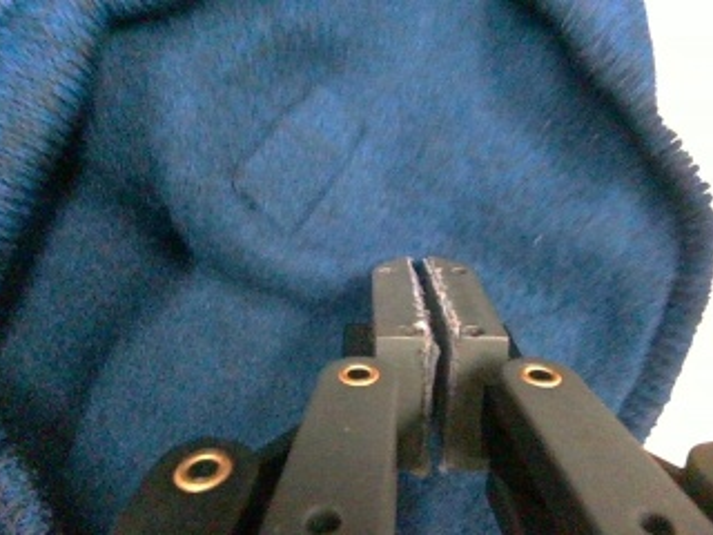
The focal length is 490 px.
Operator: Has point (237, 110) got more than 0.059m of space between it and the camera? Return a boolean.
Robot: true
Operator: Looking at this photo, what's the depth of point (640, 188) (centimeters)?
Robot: 10.7cm
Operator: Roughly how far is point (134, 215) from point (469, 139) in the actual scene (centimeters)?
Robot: 7.7cm
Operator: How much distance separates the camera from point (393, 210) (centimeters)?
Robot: 10.8cm
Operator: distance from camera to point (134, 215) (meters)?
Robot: 0.108m
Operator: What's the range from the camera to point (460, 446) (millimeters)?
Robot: 81mm
